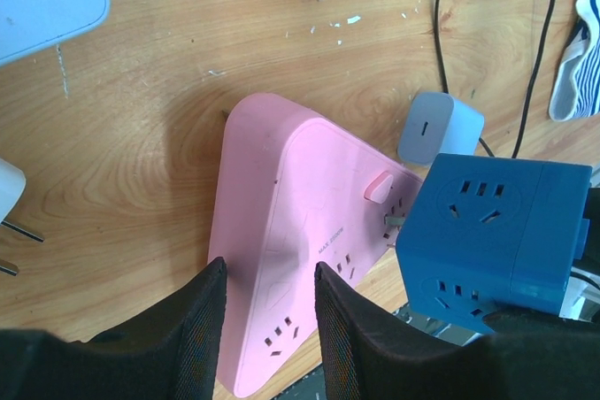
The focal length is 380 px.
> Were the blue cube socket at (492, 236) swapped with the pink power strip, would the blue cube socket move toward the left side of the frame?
Yes.
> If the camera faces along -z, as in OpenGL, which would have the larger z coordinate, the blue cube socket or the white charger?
The blue cube socket.
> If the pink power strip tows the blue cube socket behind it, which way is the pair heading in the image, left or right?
Left.
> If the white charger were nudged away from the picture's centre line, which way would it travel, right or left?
Right.
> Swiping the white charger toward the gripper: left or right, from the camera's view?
Left.
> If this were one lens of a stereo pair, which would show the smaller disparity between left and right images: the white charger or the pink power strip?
The white charger.
